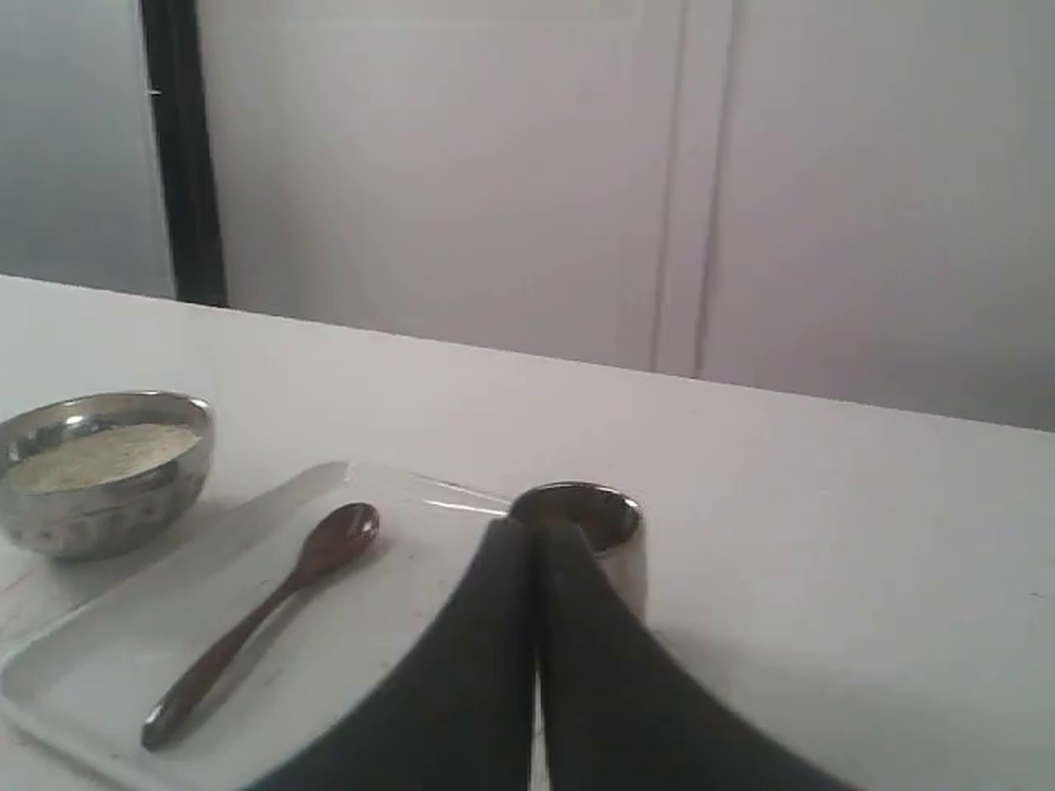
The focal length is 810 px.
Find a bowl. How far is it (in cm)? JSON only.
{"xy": [101, 519], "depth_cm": 46.3}
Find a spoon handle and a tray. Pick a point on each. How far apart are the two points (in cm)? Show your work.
Spoon handle: at (195, 683), depth ≈ 36.9 cm
Tray: at (83, 684), depth ≈ 38.5 cm
Gap across the image ≈ 6.0 cm
Depth gap = 38.5 - 36.9 = 1.6 cm
Distance = √(gap across the image² + depth gap²) = √(6.0² + 1.6²) = 6.2 cm
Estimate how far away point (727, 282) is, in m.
0.983
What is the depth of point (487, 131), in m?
1.046
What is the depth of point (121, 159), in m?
1.247
